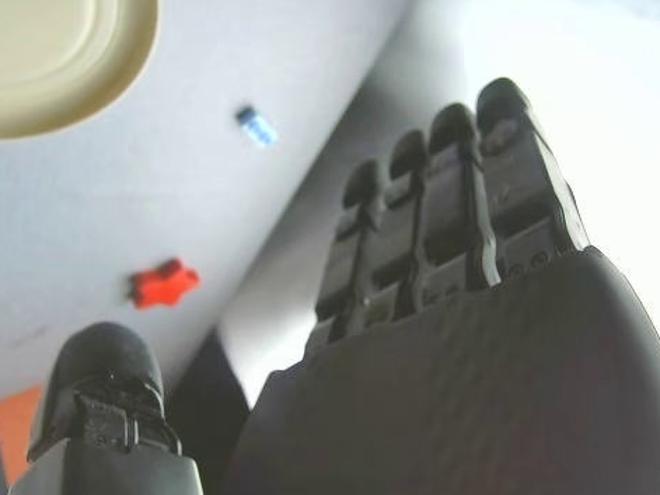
How far is point (477, 48) from me, looking through this camera in centimeters? Just the number.
Answer:
27.7
distance from point (477, 48) to point (304, 62) in centimeters? Just the number.
Answer:
10.8
How far from the camera would you say point (304, 62) is in centimeters? Just the number.
Answer:
28.4
Which has the larger depth value, point (259, 76) or point (195, 20)?
Answer:
point (259, 76)
Based on this photo, what's the distance between point (259, 76) and point (42, 167) in centimeters? Just the number.
Answer:
12.9
Is the distance from the camera to point (42, 167) greater than the distance to point (344, 59)?
Answer:
No
What's the length of the vector from point (195, 20) to point (474, 44) in centimeters? Just the number.
Answer:
16.5
